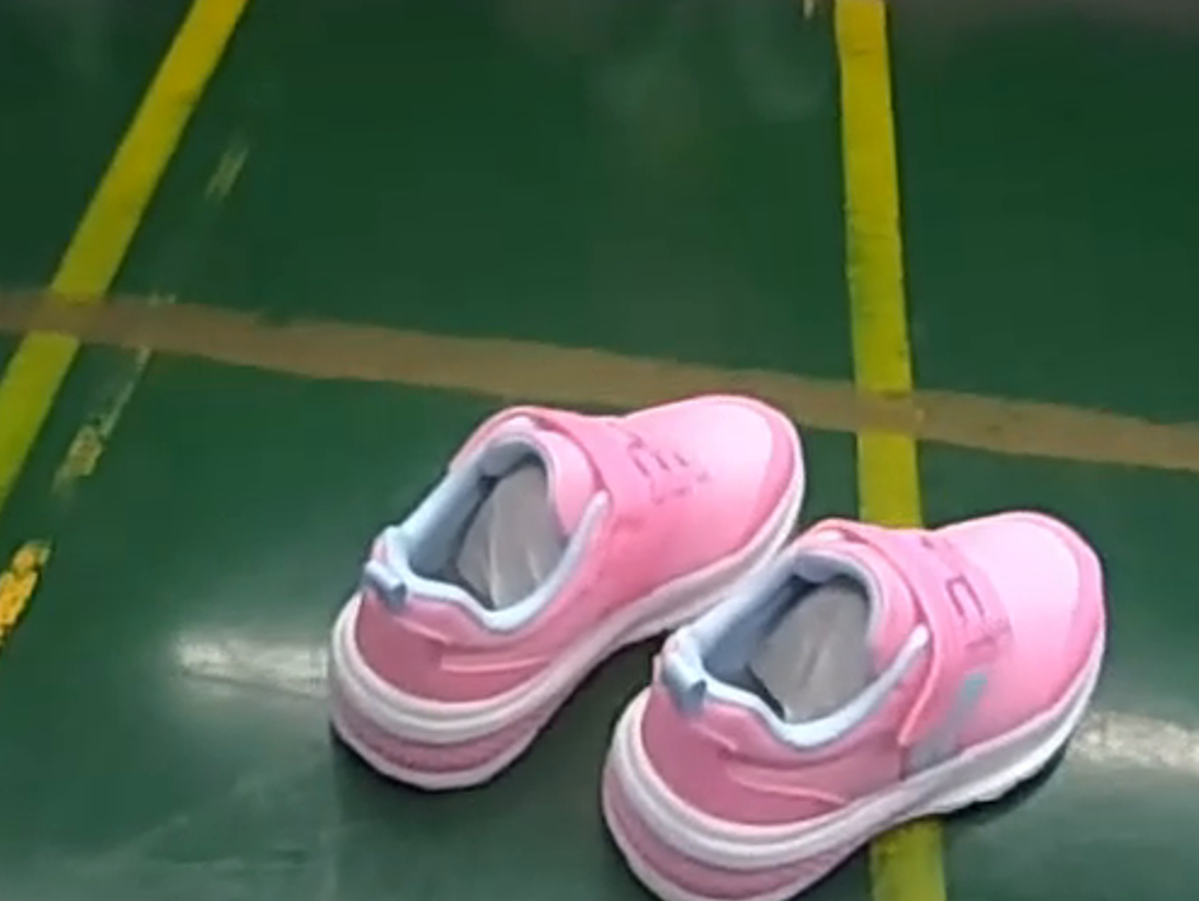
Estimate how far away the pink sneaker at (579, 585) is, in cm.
56.7
